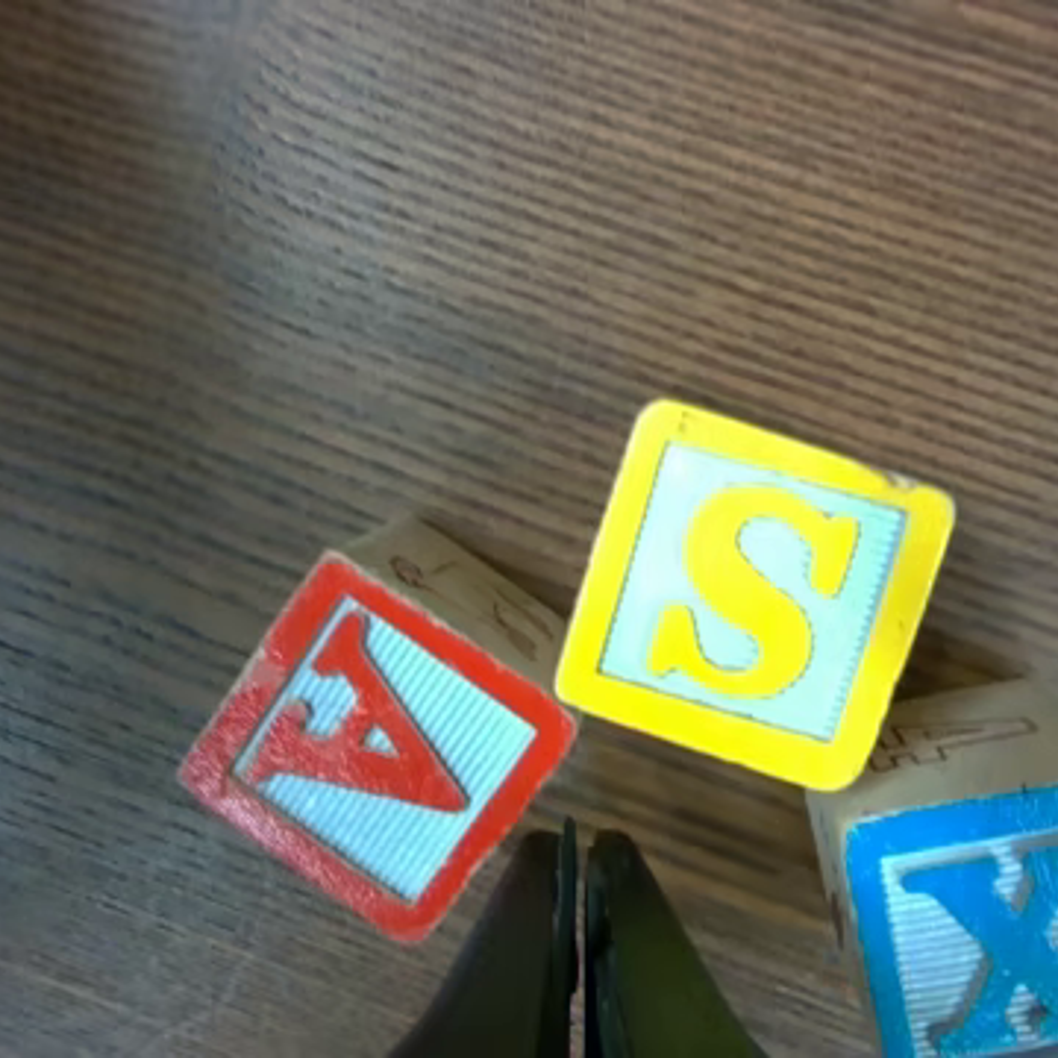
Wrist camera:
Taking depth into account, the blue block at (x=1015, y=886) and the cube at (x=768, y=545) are 0.039 m apart.
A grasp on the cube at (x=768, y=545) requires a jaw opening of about 0.029 m.
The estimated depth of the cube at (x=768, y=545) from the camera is 0.085 m.
